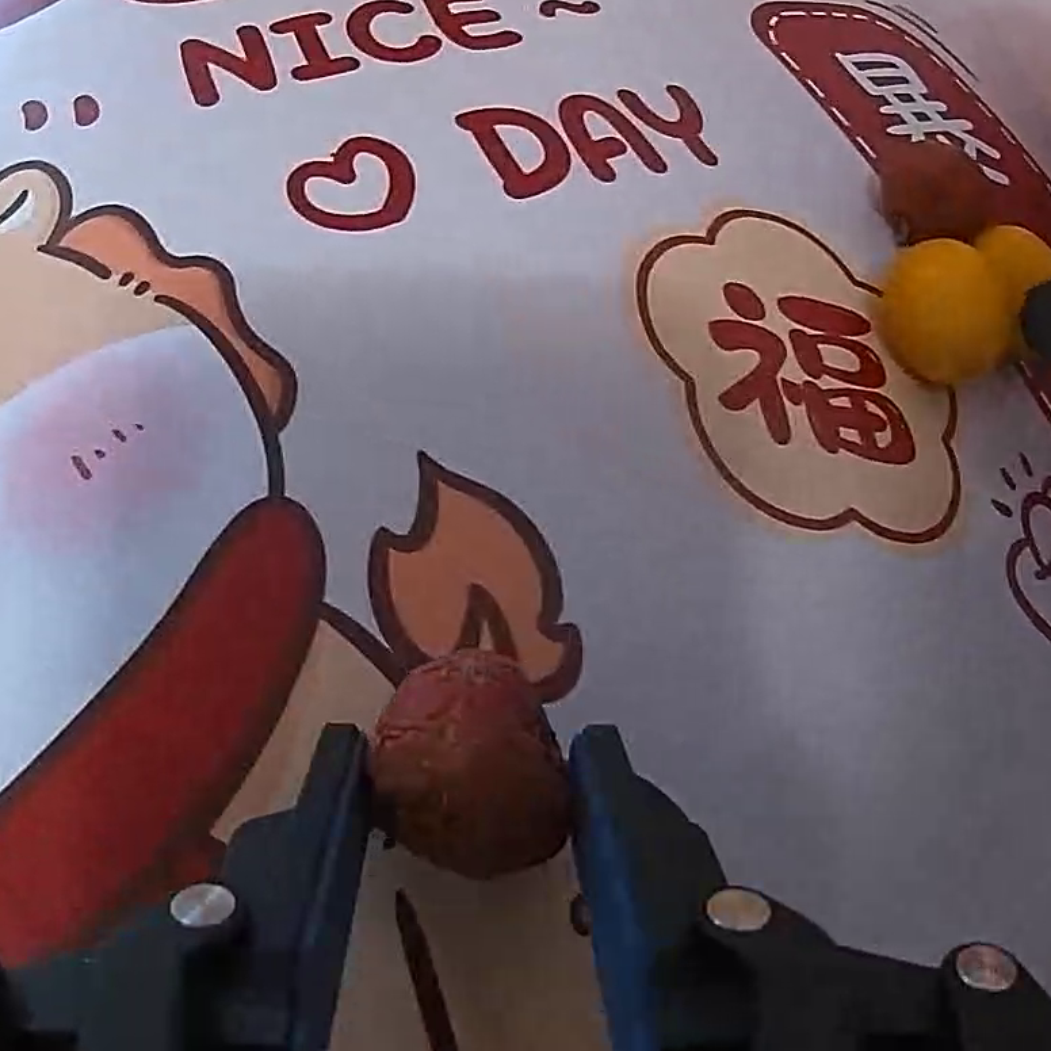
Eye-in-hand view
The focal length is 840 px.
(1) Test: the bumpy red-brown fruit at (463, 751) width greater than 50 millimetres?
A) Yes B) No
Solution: B)
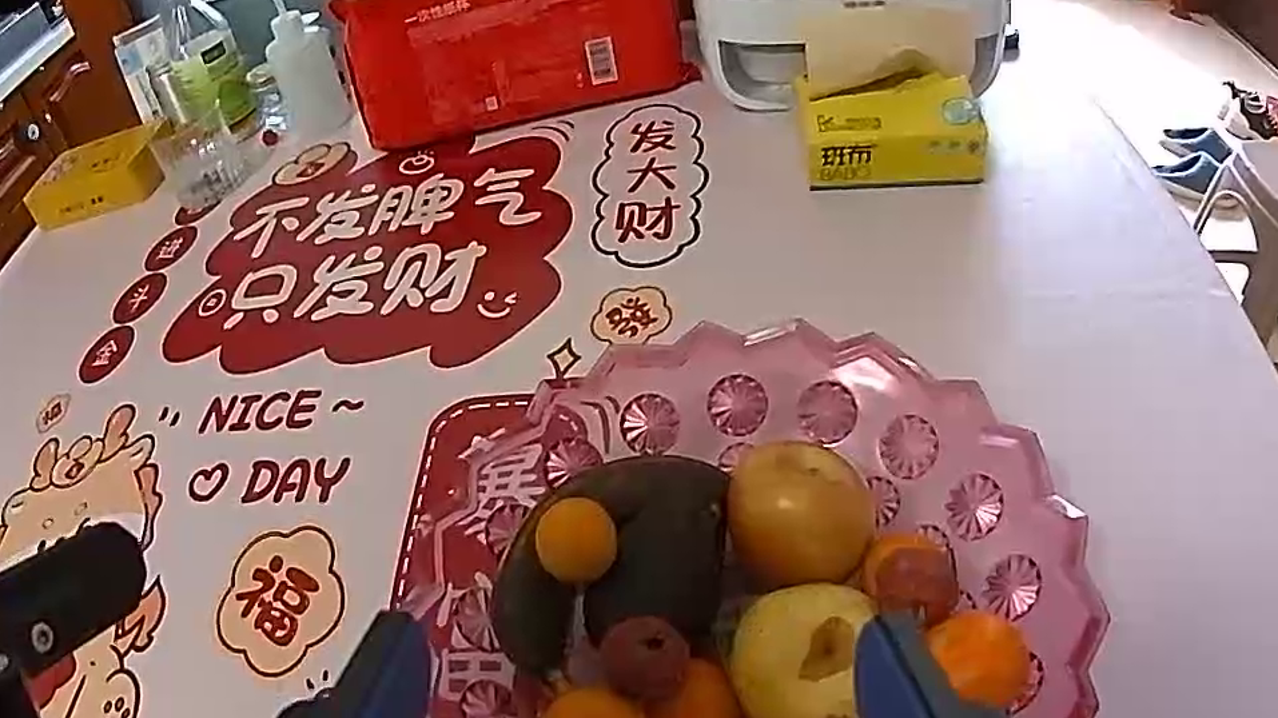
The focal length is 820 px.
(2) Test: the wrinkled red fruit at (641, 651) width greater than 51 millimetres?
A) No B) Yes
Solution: A)
